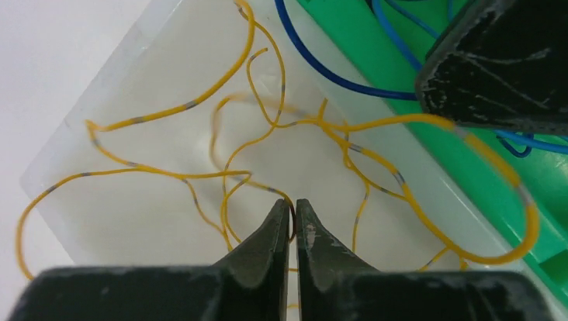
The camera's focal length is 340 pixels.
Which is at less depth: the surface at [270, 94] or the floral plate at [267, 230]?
Floral plate not found.

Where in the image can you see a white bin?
[118, 217]

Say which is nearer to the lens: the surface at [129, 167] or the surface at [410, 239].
The surface at [410, 239].

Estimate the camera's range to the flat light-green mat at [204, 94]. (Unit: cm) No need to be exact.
Not in view.

